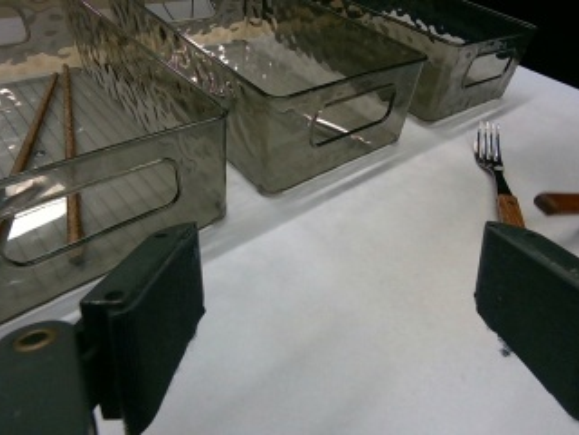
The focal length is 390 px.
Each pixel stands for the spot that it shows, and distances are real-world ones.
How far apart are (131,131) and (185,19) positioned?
7.09 inches

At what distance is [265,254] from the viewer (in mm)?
241

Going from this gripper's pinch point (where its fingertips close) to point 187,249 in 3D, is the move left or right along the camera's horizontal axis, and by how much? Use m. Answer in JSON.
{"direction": "left", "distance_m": 0.039}

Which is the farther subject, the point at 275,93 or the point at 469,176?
the point at 275,93

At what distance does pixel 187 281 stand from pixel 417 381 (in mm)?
145

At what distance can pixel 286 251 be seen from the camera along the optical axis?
0.802 ft

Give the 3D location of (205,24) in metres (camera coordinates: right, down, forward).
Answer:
(-0.094, -0.216, 0.444)

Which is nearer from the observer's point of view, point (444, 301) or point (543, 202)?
point (444, 301)

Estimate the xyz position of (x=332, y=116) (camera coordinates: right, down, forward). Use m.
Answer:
(0.035, -0.081, 0.317)

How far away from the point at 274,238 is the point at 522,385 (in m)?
0.16

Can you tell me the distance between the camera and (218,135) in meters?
0.21

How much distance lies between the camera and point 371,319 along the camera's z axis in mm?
212

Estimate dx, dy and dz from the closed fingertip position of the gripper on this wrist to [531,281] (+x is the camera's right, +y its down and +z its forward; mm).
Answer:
(33, 5, -36)

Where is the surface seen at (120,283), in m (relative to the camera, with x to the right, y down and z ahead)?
(-0.030, 0.012, 0.072)

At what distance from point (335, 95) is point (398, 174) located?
95 mm

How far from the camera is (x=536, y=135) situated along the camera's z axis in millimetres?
384

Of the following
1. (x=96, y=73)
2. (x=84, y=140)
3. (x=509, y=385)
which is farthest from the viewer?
(x=96, y=73)

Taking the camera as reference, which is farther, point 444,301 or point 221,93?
point 221,93

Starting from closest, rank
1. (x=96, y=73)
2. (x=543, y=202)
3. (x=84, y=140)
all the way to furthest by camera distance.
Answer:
(x=543, y=202) < (x=84, y=140) < (x=96, y=73)

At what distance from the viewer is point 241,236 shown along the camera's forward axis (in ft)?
0.82

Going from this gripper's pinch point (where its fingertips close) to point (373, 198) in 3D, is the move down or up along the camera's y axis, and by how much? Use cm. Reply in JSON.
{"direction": "up", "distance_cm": 2.2}

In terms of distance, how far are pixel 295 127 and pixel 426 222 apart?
113 mm

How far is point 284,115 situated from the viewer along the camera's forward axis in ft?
0.78

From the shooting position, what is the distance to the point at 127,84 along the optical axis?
31.2 centimetres

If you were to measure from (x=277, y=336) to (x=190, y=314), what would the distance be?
0.380 ft

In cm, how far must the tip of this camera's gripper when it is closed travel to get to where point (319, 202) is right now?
16.9

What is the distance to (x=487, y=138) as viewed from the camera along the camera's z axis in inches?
14.38
